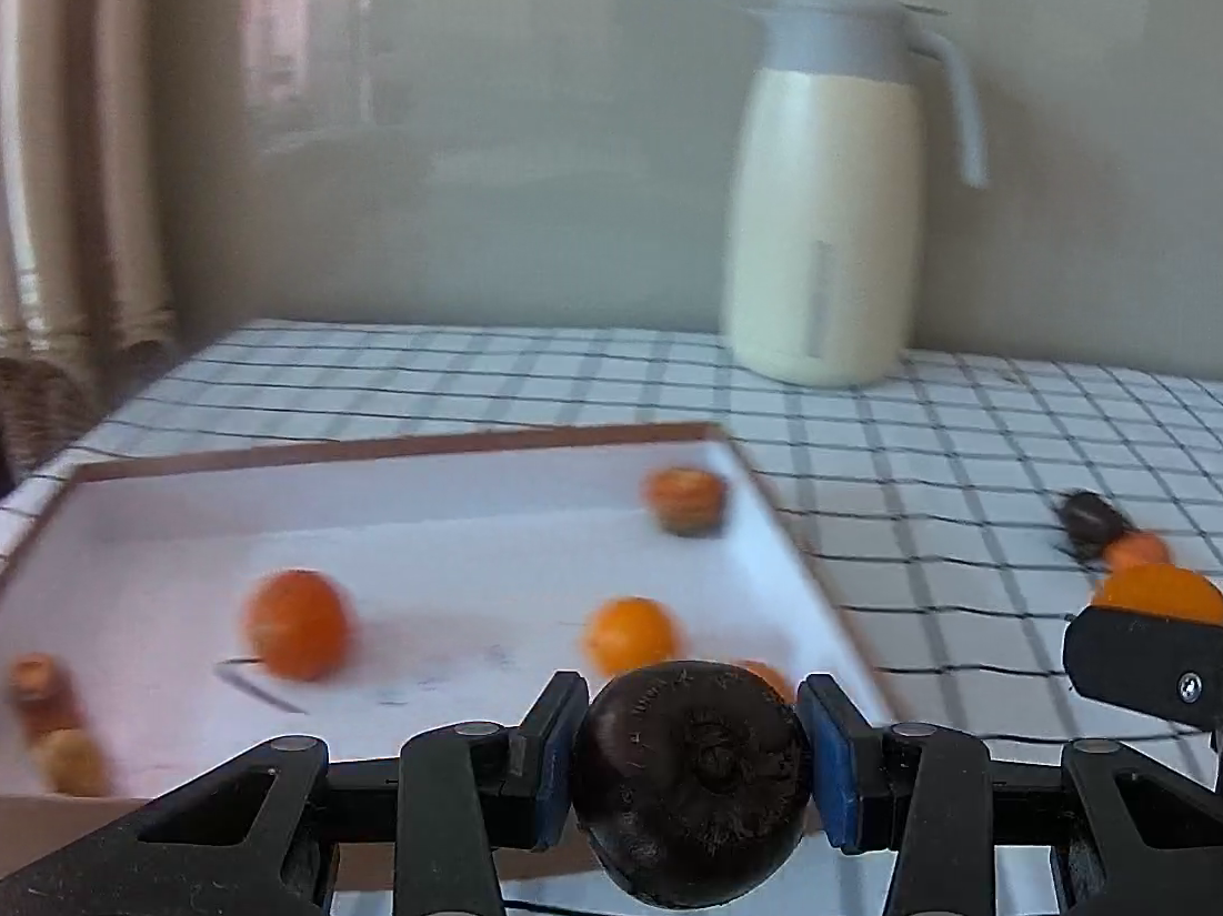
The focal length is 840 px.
If this photo were mirrored horizontally, would the dark purple mangosteen appear to the left or right of the small brownish fruit located at (38, 680)? Return JSON.
Answer:
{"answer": "left"}
Measuring x from the photo's centre, increasing to the right, is the small brownish fruit located at (38, 680)'s horizontal error positive or negative? Return JSON.
Answer:
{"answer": "negative"}
If the image is covered over from the bottom upward, is the orange-brown fruit located at (685, 496) hidden before the small brownish fruit located at (38, 680)? Return JSON.
Answer:
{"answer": "no"}
Under the rule 'ignore the dark purple mangosteen unless it is the farther of it and the orange-brown fruit located at (685, 496) from the lens', is the dark purple mangosteen ignored? Return JSON.
Answer:
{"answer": "yes"}
With only the camera's flash lighting them and equally reflective surfaces, which should I tell someone will look dimmer, the small brownish fruit located at (38, 680) or the orange-brown fruit located at (685, 496)? Return JSON.
Answer:
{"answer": "the orange-brown fruit"}
